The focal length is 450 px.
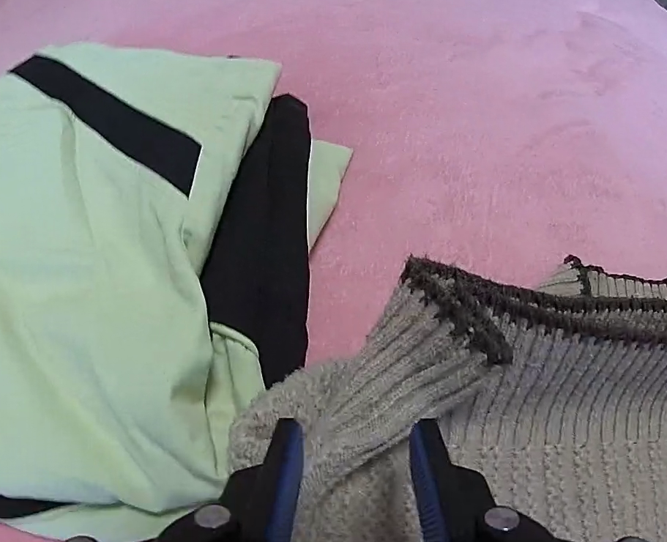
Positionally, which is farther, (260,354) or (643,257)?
(643,257)

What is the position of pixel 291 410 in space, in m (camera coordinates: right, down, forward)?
(-0.015, 0.048, 0.149)

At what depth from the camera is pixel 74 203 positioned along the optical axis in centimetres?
21.8

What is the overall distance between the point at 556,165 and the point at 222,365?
0.273m

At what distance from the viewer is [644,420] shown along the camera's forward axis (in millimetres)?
163

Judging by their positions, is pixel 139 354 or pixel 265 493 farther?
pixel 139 354

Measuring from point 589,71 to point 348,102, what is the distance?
29.5cm

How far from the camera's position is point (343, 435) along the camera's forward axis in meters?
0.138

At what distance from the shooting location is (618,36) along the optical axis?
49.4 centimetres

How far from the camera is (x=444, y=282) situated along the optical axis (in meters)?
0.148

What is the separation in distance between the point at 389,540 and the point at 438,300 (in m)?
0.082

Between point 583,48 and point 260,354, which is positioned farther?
point 583,48

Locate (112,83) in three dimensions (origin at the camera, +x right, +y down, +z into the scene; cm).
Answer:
(-15.0, -13.1, 26.1)

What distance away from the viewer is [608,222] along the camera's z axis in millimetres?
272

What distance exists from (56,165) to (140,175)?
6.4cm

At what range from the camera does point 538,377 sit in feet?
0.524

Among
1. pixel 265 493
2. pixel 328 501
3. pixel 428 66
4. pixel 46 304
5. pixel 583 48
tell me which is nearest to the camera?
pixel 265 493

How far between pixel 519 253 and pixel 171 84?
0.788 ft

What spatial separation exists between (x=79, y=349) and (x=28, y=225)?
0.087 meters

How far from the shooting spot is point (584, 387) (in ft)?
0.535

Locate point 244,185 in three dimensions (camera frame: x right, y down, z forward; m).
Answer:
(-0.045, -0.043, 0.221)

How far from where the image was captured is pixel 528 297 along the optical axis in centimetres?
15.2

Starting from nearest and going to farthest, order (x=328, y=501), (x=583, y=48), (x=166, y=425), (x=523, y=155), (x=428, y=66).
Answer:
(x=328, y=501) → (x=166, y=425) → (x=523, y=155) → (x=428, y=66) → (x=583, y=48)
